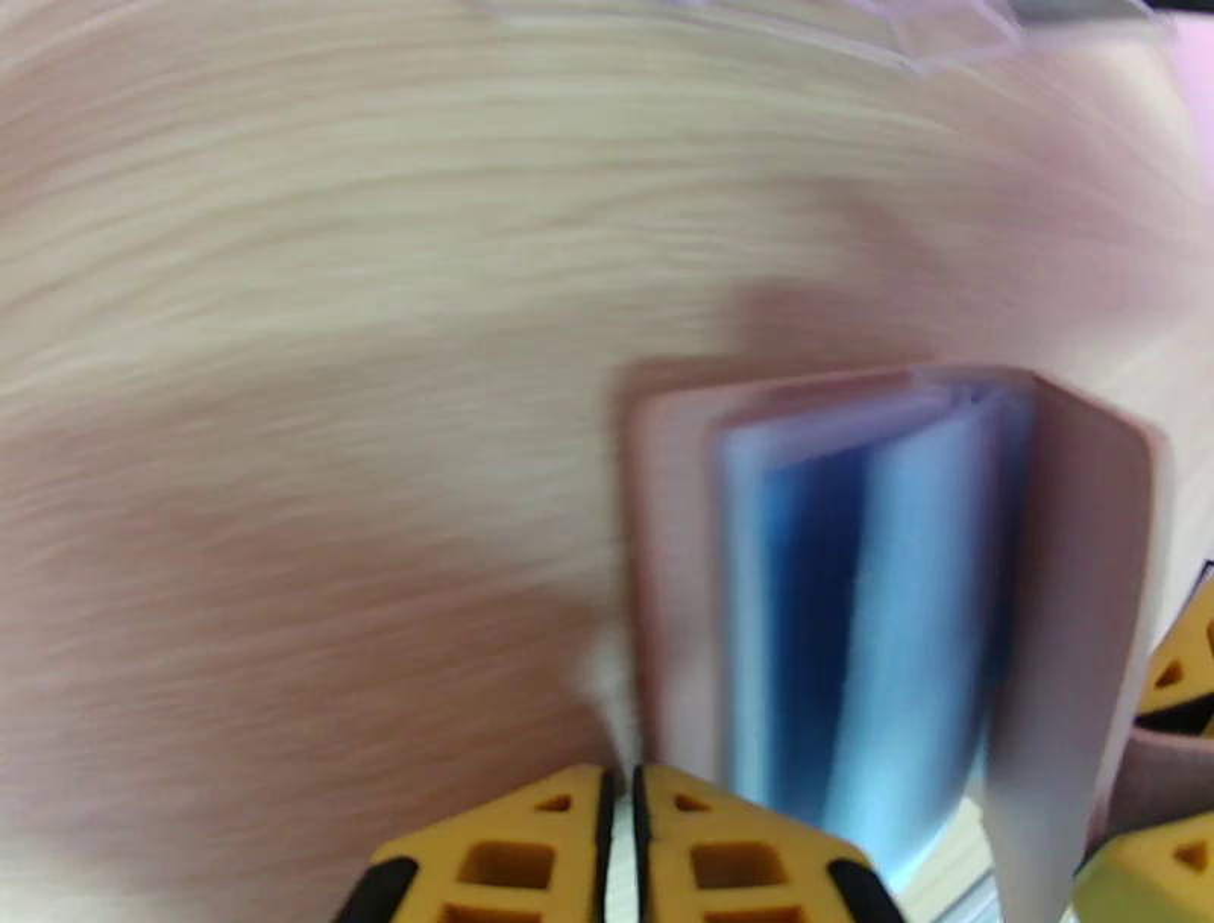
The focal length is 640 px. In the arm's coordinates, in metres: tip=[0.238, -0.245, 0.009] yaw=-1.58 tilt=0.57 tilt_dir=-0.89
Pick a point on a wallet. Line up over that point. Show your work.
Wallet: pixel (900, 588)
Going straight down, the gripper lands at: (614, 775)
Gap right in the picture: about 0.050 m
Gap up in the picture: about 0.027 m
Picture right, in the arm's axes = (cos(yaw), sin(yaw)) = (cos(-1.58), sin(-1.58)) = (-0.009, -1.000)
Picture up, in the arm's axes = (-sin(yaw), cos(yaw)) = (1.000, -0.009)
Move = gap right * picture right + gap up * picture up = 0.050 * (-0.009, -1.000) + 0.027 * (1.000, -0.009) = (0.027, -0.050) m
Goal = tip + move = (0.238, -0.245) + (0.027, -0.050) = (0.265, -0.295) m
Length of the move = sqrt(0.027^2 + (-0.050)^2) = 0.057 m
Lined up before the move (within 0.02 m)? 0.057 >= 0.02, so no
